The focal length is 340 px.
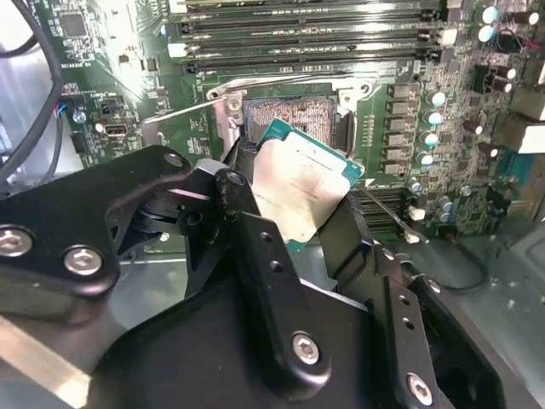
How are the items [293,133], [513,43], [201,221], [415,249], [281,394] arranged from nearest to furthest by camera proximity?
1. [281,394]
2. [201,221]
3. [293,133]
4. [513,43]
5. [415,249]

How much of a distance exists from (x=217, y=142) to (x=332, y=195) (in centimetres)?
10.6

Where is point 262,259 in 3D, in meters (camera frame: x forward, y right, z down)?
(0.081, -0.002, 0.014)

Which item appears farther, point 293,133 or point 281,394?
point 293,133

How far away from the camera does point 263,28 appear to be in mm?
192

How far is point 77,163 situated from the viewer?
0.804 ft

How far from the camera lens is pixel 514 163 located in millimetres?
231

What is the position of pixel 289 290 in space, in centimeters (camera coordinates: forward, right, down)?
(7.6, 0.4, 2.0)

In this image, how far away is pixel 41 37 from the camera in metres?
0.184

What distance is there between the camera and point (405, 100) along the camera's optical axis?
0.703 ft

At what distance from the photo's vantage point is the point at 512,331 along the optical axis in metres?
0.191

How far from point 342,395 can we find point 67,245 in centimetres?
6.1

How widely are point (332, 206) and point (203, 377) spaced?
106 mm

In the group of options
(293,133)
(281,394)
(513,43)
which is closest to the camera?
(281,394)

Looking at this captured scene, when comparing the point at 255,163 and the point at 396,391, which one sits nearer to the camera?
the point at 396,391

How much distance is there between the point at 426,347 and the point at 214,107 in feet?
0.571

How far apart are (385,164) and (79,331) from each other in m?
0.211

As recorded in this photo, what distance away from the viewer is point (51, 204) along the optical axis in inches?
2.80

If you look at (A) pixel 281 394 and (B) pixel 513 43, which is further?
(B) pixel 513 43

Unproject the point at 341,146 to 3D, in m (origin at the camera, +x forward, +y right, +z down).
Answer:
(0.227, 0.048, -0.037)

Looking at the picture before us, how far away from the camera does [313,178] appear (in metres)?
0.145

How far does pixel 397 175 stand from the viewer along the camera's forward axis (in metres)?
0.241

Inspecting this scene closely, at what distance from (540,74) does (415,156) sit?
82 mm
